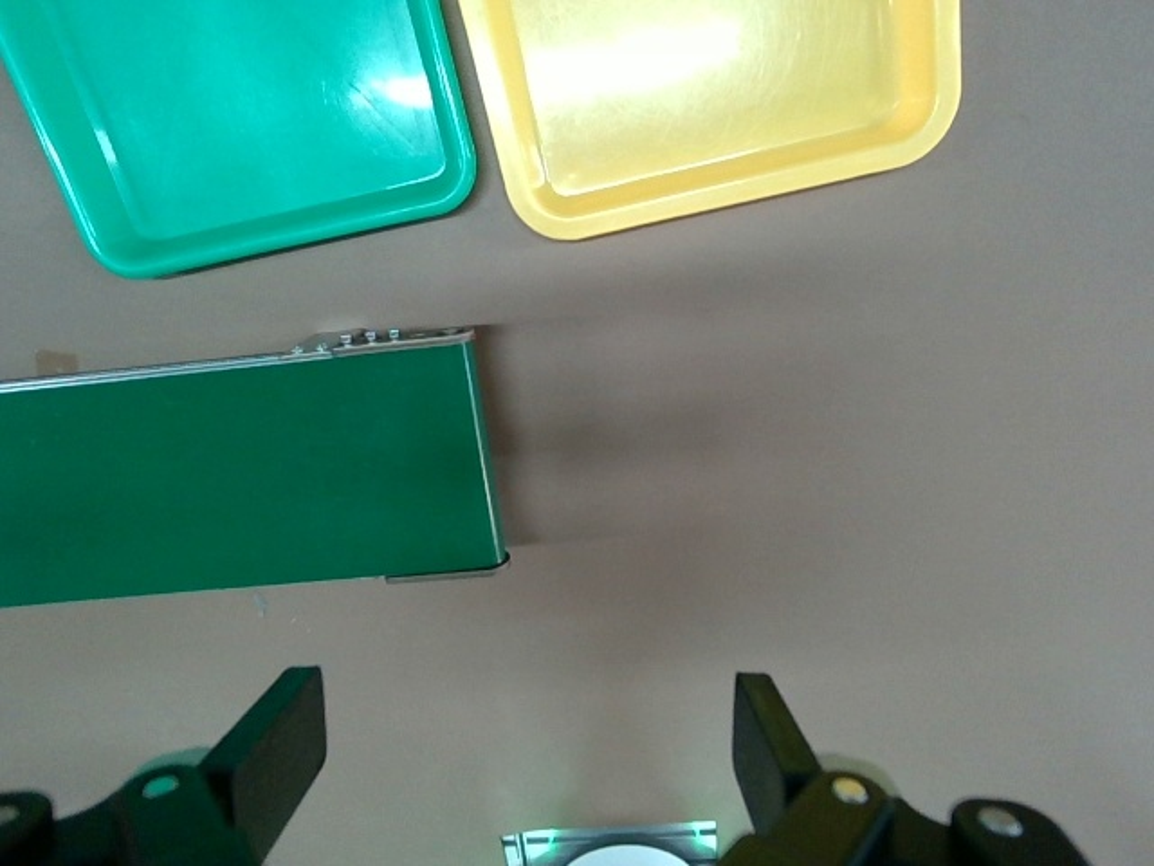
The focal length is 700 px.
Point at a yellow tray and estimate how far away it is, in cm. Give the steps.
Location: (639, 112)
Endpoints: (489, 119), (951, 119)
Size in pixels = 951 - 489 = 462 px
Physical size ≈ 26.5 cm
Depth = focal length · physical size / size in pixels = 700 · 26.5 / 462 = 40.2 cm
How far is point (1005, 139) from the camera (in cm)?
42.4
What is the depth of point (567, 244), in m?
0.452
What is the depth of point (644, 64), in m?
0.412
